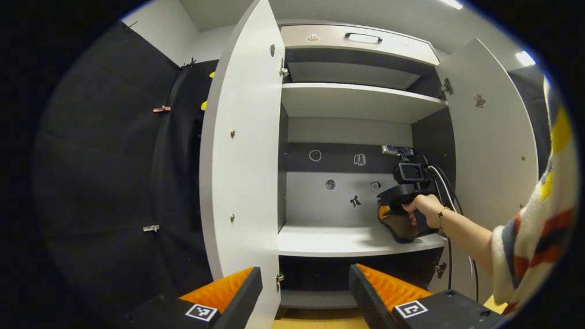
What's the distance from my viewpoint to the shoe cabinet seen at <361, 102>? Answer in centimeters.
49.2 centimeters

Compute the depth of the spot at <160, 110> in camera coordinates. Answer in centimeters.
79.7 centimeters

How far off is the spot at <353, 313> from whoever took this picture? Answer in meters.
0.371 meters

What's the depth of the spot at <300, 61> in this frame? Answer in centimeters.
51.5 centimeters

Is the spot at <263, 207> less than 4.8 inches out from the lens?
No

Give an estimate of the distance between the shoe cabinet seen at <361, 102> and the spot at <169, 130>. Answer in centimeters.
95.4 centimeters

